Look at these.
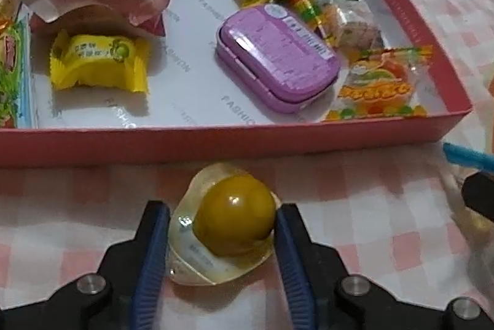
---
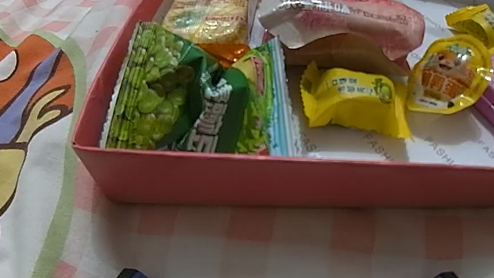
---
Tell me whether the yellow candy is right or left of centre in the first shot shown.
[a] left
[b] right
a
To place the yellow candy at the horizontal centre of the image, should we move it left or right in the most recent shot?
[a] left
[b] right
a
